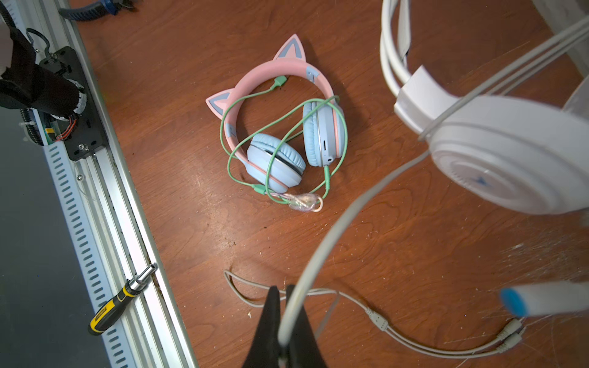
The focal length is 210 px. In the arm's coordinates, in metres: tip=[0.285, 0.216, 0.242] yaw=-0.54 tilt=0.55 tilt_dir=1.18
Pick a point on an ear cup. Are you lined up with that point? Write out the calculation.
Ear cup: at (497, 159)
Going straight down, the gripper lands at: (279, 297)
Gap right in the picture ≈ 0.128 m
Gap up in the picture ≈ 0.063 m
Picture right, in the arm's axes = (cos(yaw), sin(yaw)) = (cos(-0.54), sin(-0.54)) = (0.858, -0.514)
Picture up, in the arm's axes = (-sin(yaw), cos(yaw)) = (0.514, 0.858)
Move = gap right * picture right + gap up * picture up = 0.128 * (0.858, -0.514) + 0.063 * (0.514, 0.858) = (0.142, -0.012) m
New position = tip + move = (0.285, 0.216) + (0.142, -0.012) = (0.427, 0.204) m
Length of the move = sqrt(0.142^2 + (-0.012)^2) = 0.143 m
Lined up (within 0.02 m)? 0.143 >= 0.02, so no
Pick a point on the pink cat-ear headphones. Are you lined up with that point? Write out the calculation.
Pink cat-ear headphones: at (315, 138)
Going straight down, the gripper lands at: (279, 297)
Gap right in the picture ≈ 0.030 m
Gap up in the picture ≈ 0.110 m
Picture right, in the arm's axes = (cos(yaw), sin(yaw)) = (cos(-0.54), sin(-0.54)) = (0.858, -0.514)
Picture up, in the arm's axes = (-sin(yaw), cos(yaw)) = (0.514, 0.858)
Move = gap right * picture right + gap up * picture up = 0.030 * (0.858, -0.514) + 0.110 * (0.514, 0.858) = (0.082, 0.079) m
New position = tip + move = (0.285, 0.216) + (0.082, 0.079) = (0.367, 0.295) m
Length of the move = sqrt(0.082^2 + 0.079^2) = 0.114 m
Lined up (within 0.02 m)? 0.114 >= 0.02, so no
